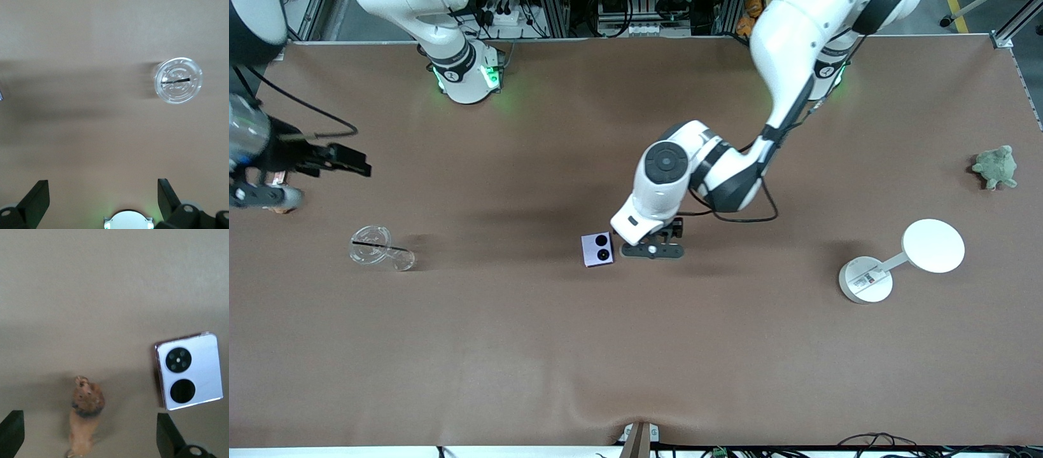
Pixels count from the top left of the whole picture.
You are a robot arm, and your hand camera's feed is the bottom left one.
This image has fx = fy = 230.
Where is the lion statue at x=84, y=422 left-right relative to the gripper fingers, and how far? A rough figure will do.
1 cm to the left
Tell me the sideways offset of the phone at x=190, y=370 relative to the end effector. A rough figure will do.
11 cm to the right
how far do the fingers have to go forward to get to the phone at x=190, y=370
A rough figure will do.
10 cm
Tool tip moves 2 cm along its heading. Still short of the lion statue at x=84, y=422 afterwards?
Yes
